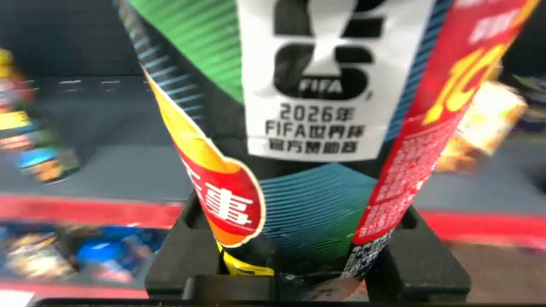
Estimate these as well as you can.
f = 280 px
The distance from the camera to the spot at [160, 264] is 7.4 cm.
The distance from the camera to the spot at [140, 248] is 75.8 cm.
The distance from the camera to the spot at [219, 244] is 7.9 cm.
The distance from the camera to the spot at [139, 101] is 60.8 cm.
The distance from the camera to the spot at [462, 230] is 41.3 cm.
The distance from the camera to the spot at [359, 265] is 7.3 cm.
